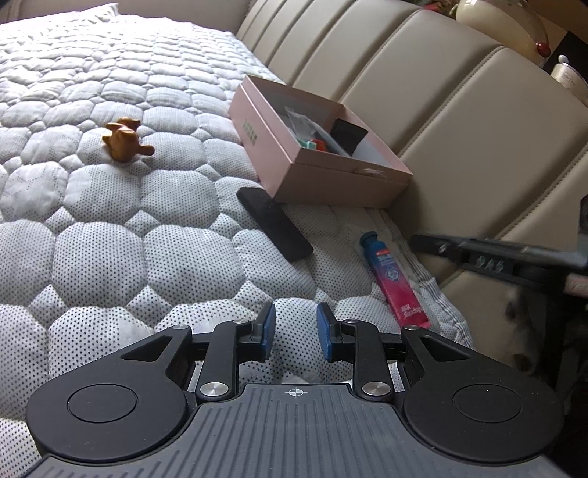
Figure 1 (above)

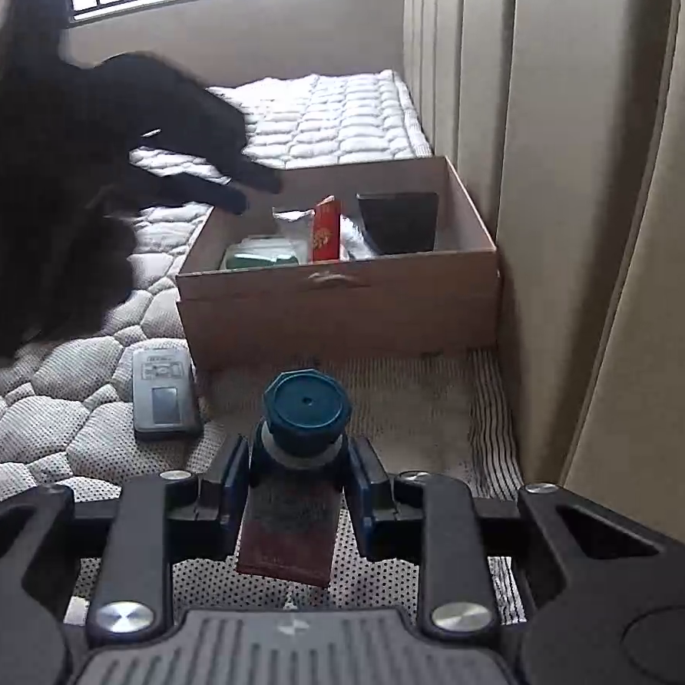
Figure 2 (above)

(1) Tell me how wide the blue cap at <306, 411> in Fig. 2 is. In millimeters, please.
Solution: The blue cap at <306, 411> in Fig. 2 has a width of 18mm.
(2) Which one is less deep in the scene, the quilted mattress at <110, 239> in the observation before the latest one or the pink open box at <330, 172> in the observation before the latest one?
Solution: In the depth comparison of the quilted mattress at <110, 239> in the observation before the latest one and the pink open box at <330, 172> in the observation before the latest one, the closer one is the quilted mattress.
